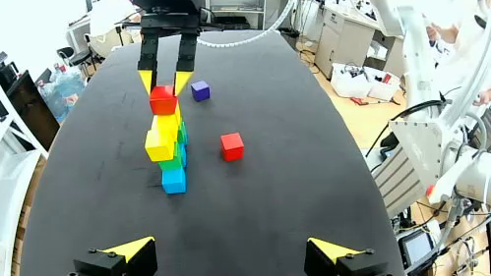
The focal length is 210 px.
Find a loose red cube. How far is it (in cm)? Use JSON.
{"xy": [232, 146], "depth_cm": 32.3}
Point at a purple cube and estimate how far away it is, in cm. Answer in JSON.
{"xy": [199, 90], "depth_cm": 41.0}
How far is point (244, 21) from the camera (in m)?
2.343
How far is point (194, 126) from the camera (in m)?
0.391
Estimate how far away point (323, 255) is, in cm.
8.5
